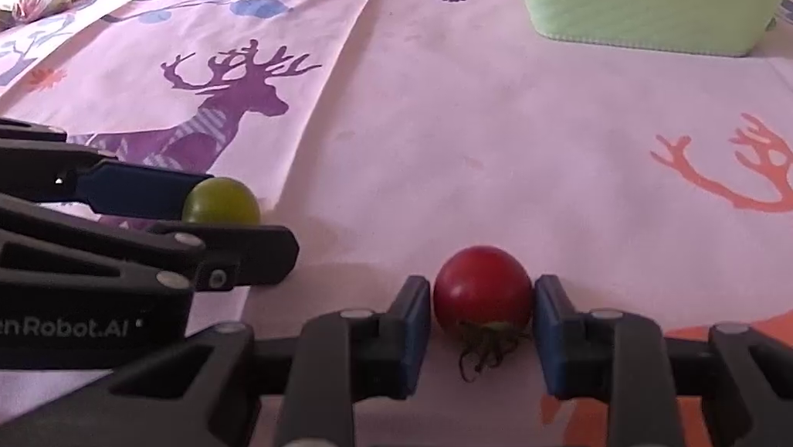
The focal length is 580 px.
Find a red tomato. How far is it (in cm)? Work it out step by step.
Pixel: (481, 287)
Edge pixels: (479, 246), (485, 327)
Apparent size = sqrt((485 - 479)**2 + (327 - 246)**2) = 81 px
Physical size ~ 2.0 cm
Distance = focal length * physical size / apparent size = 580 * 2.0 / 81 = 14.3 cm
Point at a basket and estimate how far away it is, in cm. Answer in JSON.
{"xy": [716, 8], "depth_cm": 27.3}
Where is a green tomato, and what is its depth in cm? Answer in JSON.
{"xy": [219, 199], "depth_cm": 16.9}
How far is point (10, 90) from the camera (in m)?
0.28
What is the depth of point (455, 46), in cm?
30.6
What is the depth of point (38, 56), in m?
0.34
